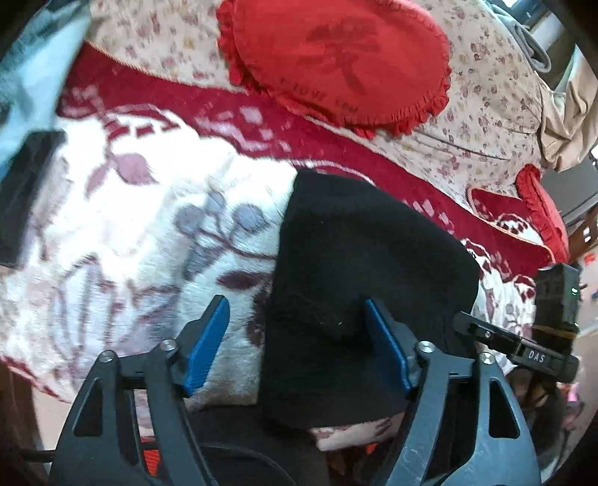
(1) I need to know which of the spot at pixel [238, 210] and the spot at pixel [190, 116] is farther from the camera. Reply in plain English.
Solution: The spot at pixel [190, 116] is farther.
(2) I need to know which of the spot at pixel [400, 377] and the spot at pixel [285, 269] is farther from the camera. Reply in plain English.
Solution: The spot at pixel [285, 269] is farther.
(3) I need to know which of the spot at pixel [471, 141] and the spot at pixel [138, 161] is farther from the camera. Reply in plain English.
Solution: The spot at pixel [471, 141] is farther.
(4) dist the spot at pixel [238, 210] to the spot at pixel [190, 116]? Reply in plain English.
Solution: About 13.6 cm, straight-line.
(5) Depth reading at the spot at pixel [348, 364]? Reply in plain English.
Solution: 12.1 cm.
